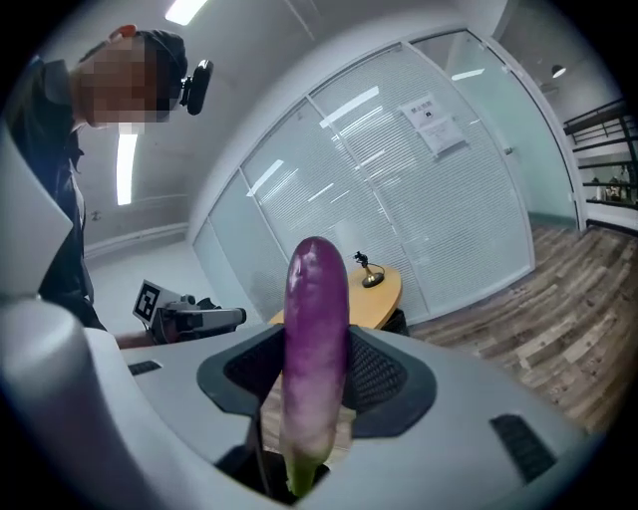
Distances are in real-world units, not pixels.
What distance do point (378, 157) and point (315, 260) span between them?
128.4 cm

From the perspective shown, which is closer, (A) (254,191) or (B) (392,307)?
(B) (392,307)

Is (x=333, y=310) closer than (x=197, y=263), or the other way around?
(x=333, y=310)

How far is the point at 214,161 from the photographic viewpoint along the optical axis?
5.756 feet

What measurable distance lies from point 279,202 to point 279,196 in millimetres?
63

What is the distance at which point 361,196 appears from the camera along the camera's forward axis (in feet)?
3.839

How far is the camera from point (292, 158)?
131.9cm

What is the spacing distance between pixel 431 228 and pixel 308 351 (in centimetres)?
129.8

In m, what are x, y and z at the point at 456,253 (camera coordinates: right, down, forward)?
(1.096, 0.006, 0.957)

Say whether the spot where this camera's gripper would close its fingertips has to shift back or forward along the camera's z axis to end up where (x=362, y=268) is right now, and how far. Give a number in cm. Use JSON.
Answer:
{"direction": "forward", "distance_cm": 109.8}

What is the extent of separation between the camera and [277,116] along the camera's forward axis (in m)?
1.228

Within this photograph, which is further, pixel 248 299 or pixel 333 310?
pixel 248 299

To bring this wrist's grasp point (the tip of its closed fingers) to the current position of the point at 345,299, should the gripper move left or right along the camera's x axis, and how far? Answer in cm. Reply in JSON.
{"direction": "right", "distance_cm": 2.5}

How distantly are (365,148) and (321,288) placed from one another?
1.335 metres

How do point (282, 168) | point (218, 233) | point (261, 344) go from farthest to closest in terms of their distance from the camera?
point (218, 233)
point (282, 168)
point (261, 344)

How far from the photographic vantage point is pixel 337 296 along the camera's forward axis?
96 millimetres

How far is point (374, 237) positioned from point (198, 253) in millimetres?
3254

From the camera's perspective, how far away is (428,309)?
1158 mm

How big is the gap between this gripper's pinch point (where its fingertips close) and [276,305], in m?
2.046

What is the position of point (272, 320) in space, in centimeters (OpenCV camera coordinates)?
(-37.1, 54.1, 111.3)

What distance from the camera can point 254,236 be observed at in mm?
1780

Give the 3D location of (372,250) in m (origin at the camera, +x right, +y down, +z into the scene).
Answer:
(0.457, -0.019, 1.248)

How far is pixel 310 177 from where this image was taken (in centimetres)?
130.0

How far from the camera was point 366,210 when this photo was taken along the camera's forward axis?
3.879 feet

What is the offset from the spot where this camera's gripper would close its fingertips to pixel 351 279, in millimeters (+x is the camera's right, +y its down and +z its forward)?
(247, 146, 988)

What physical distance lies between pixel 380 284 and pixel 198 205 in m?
2.992

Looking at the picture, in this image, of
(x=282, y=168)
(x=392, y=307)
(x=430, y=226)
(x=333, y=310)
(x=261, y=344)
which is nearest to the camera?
(x=261, y=344)
